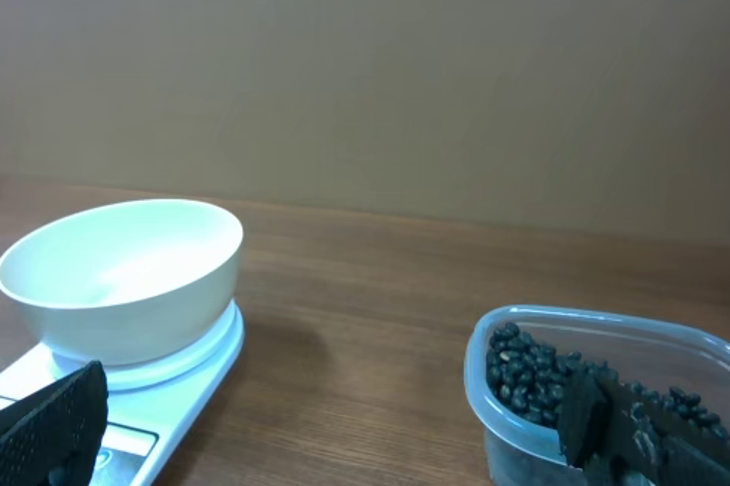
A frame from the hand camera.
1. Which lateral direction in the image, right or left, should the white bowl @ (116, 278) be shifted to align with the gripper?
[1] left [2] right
2
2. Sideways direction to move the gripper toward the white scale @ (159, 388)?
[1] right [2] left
2
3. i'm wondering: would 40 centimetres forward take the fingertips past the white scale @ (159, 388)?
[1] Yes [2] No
1
